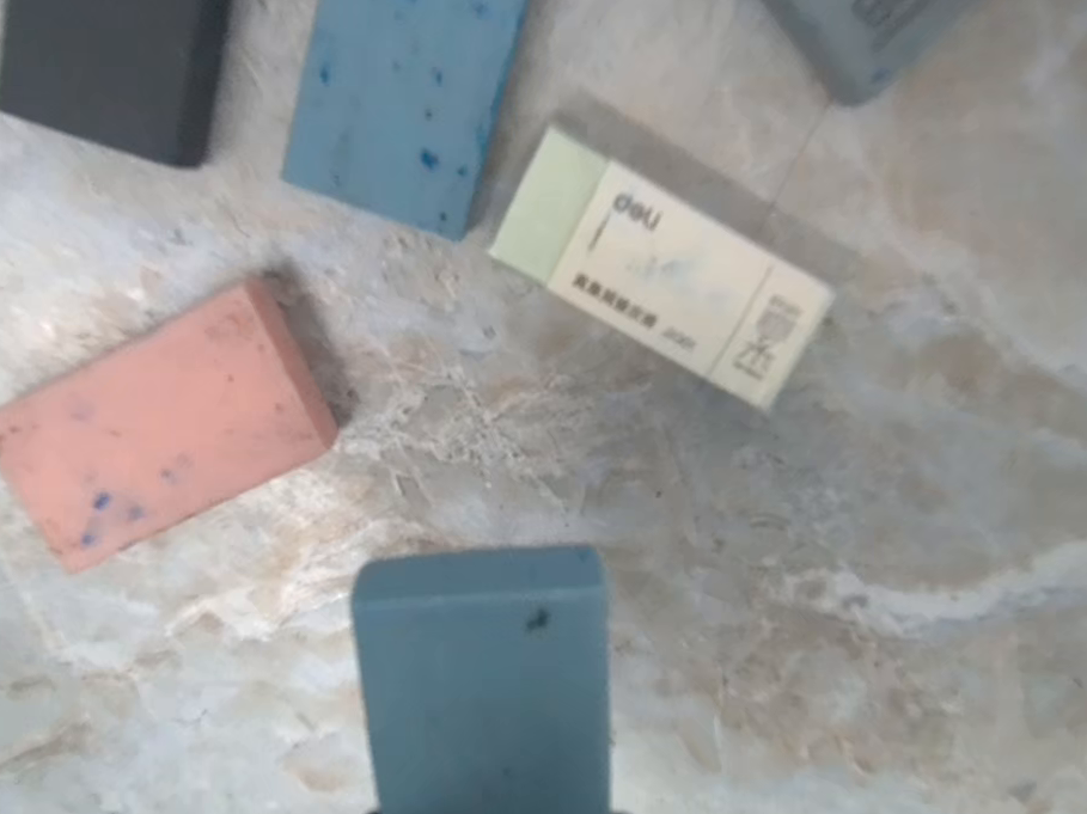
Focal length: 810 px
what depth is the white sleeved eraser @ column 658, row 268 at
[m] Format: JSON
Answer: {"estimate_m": 0.102}
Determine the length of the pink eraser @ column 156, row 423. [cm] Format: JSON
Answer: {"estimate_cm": 4.6}
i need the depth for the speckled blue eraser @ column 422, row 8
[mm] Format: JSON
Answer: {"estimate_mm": 98}
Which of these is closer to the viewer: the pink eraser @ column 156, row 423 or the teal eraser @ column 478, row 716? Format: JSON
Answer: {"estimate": "teal eraser"}
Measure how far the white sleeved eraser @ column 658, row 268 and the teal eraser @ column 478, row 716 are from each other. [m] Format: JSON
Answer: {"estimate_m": 0.055}
